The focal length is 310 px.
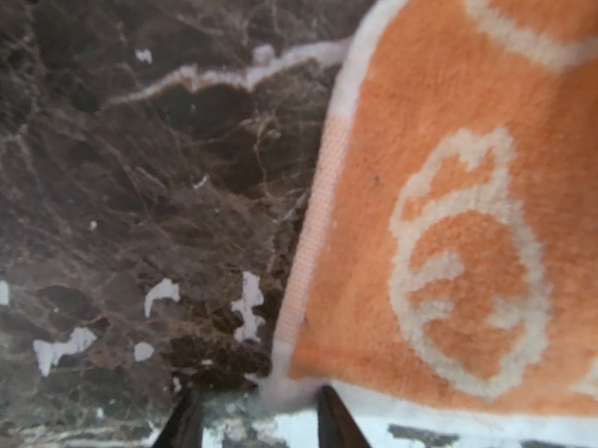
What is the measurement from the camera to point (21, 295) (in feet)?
0.250

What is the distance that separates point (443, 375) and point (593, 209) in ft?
0.171

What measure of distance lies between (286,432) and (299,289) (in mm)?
50

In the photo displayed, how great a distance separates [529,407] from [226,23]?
12.4cm

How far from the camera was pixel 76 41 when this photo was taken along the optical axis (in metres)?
0.063

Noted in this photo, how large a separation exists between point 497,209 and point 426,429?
70 millimetres

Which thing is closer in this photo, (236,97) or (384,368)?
(236,97)

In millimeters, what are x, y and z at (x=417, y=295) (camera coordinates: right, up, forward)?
(30, -18, 87)

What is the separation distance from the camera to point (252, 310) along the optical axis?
0.087 meters

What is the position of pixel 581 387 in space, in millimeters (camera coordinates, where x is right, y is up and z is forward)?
(75, -41, 95)

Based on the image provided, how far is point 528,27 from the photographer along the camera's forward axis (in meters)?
0.074

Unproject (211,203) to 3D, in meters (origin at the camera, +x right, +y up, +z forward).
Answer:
(-0.023, 0.005, 0.077)

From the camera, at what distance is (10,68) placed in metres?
0.062

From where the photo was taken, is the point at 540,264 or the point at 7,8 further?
the point at 540,264

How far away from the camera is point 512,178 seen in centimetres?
8.1

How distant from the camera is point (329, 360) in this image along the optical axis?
0.090m

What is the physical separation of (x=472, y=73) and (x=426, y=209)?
29 millimetres

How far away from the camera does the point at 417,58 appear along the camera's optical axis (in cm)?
7.3

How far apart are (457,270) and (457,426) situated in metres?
0.053

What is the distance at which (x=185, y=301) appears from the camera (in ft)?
0.273
